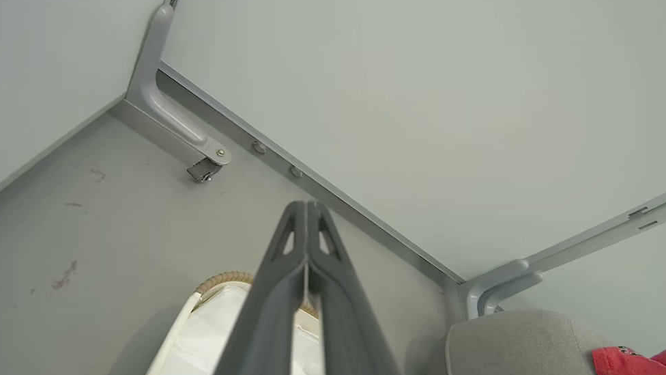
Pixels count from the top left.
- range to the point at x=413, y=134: 668 millimeters
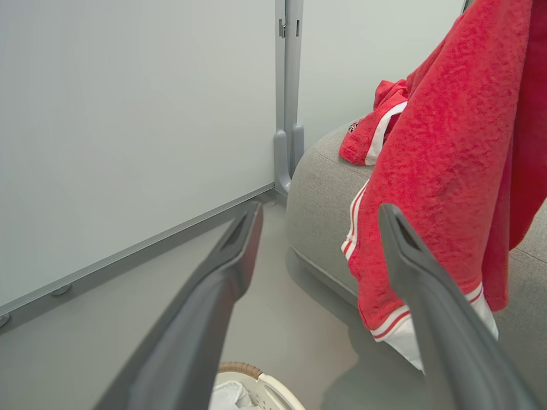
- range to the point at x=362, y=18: 767 millimeters
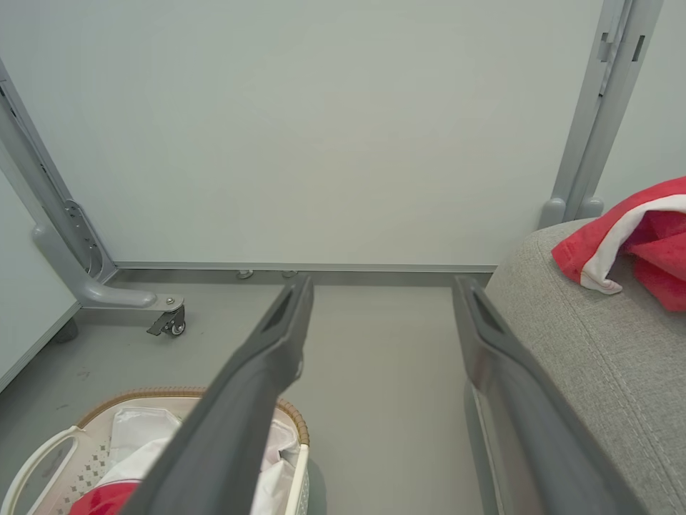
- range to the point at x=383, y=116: 570 millimeters
